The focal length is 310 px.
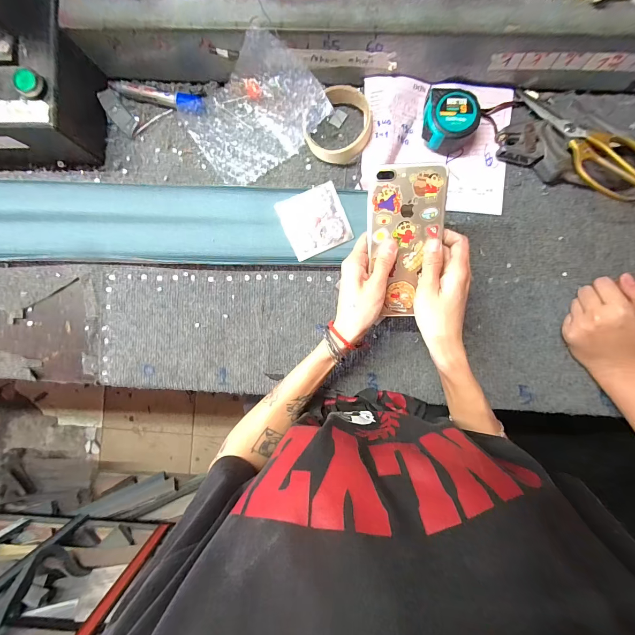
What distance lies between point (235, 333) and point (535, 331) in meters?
0.39

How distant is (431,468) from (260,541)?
12.3cm

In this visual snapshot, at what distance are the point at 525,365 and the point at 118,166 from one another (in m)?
0.60

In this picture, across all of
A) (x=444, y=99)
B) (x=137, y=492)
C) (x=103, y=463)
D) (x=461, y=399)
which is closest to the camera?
(x=461, y=399)

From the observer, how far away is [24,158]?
395 millimetres

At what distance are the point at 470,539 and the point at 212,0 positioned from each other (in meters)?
0.54

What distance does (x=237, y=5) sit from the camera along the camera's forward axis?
0.33 metres

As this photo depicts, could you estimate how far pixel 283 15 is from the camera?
13.00 inches

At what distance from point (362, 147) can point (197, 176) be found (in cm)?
22.3

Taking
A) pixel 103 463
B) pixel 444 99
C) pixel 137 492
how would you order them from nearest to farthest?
pixel 444 99 < pixel 137 492 < pixel 103 463

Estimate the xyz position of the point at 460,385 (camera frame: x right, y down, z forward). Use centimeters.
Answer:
(14.3, 6.8, 30.7)

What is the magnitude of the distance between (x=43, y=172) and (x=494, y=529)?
62.5 cm

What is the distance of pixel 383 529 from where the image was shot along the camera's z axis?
0.18m

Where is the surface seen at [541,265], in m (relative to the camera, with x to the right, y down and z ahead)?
(0.291, -0.068, 0.400)

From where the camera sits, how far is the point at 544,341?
1.306 ft

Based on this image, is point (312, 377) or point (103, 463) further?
point (103, 463)

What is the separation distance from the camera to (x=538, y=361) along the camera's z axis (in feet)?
1.31

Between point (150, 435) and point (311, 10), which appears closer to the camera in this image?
point (311, 10)

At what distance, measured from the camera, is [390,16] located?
327mm

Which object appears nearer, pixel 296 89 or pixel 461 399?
pixel 461 399

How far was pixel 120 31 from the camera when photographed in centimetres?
34.0

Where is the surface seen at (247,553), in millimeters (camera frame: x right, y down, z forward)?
(-41, 137, 178)

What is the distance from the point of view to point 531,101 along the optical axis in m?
0.40
